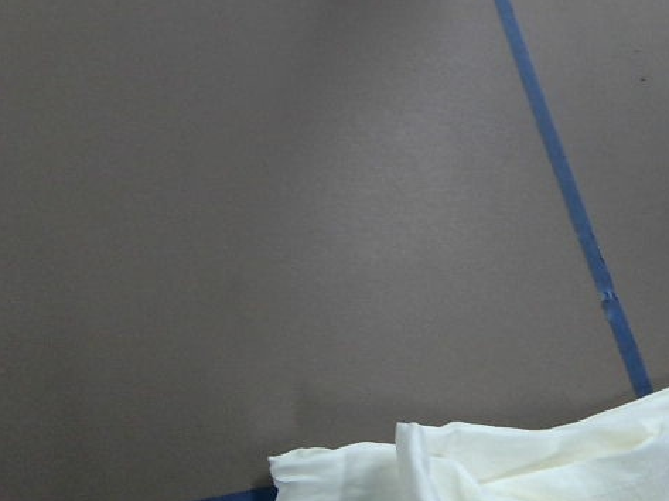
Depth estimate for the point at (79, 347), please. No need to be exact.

26 centimeters.

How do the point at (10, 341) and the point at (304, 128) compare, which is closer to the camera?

The point at (10, 341).

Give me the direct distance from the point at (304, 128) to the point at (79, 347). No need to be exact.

14 centimeters.

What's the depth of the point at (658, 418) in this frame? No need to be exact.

29 centimeters.

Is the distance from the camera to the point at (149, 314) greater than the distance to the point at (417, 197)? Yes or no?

No.

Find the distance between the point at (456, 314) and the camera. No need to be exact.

30 centimeters.

